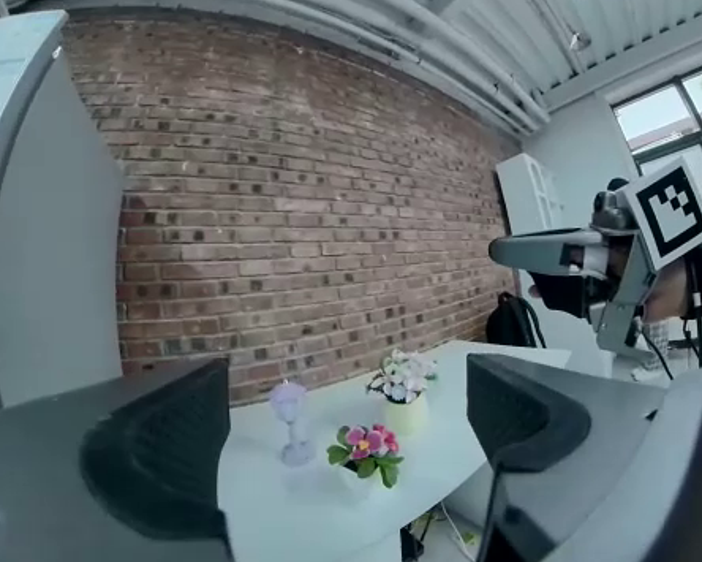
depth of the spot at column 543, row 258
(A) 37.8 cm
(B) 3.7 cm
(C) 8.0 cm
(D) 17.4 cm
(D)
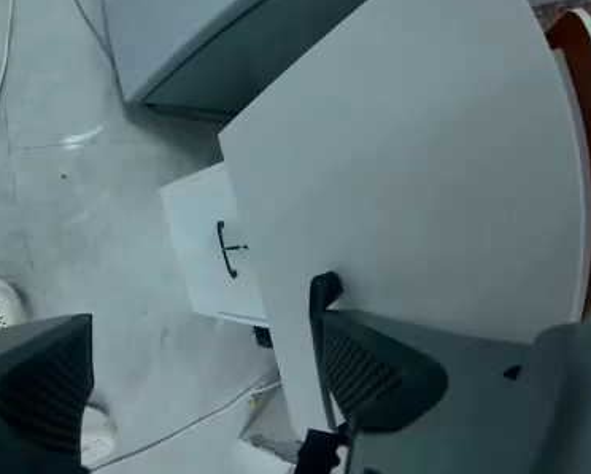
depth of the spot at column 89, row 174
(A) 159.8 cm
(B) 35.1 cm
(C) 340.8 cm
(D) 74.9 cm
(B)
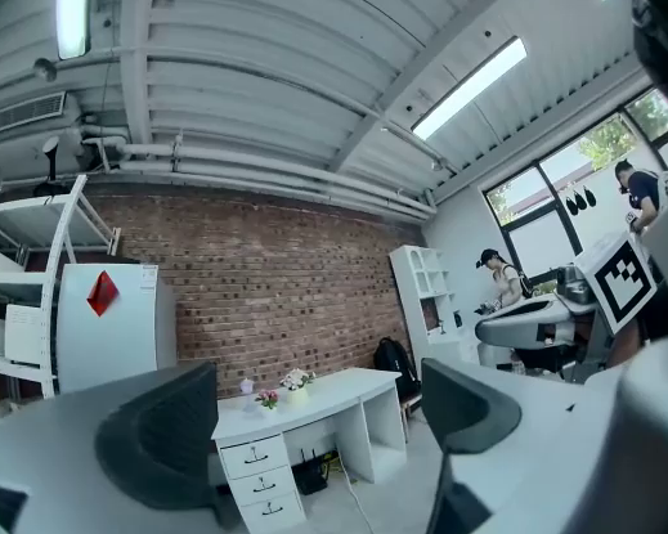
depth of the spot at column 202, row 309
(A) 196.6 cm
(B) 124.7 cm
(B)
